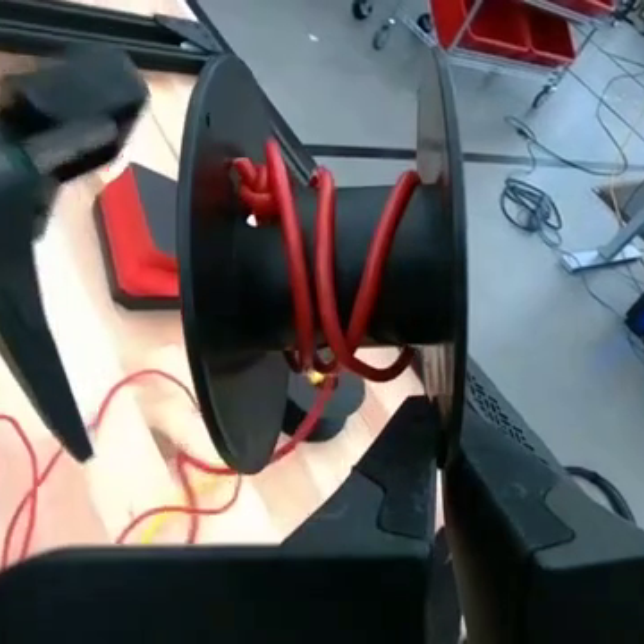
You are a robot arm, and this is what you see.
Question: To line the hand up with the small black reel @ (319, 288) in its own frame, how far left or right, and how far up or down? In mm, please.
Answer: left by 22; up by 25

